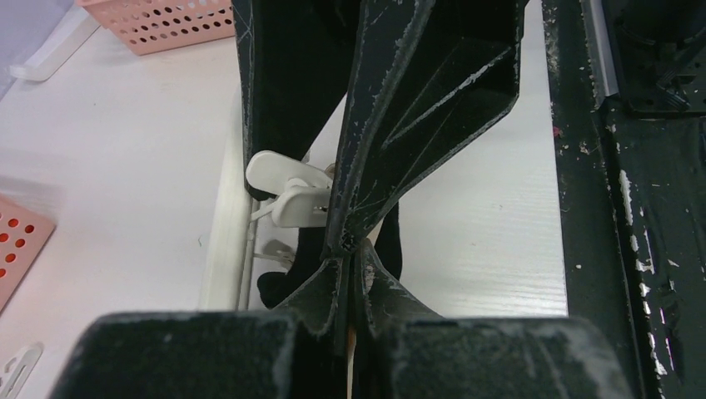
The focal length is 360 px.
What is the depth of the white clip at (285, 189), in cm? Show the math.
Real span ≈ 2.5 cm
Opposite edges: (280, 226), (291, 158)
Span in the image = √((291 − 280)² + (226 − 158)²) = 69 px
Distance from the camera = focal length × real span ÷ span in the image = 360 × 2.5 ÷ 69 = 13.0 cm
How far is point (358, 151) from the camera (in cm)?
9.6
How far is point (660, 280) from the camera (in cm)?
24.5
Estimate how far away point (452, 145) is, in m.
0.117
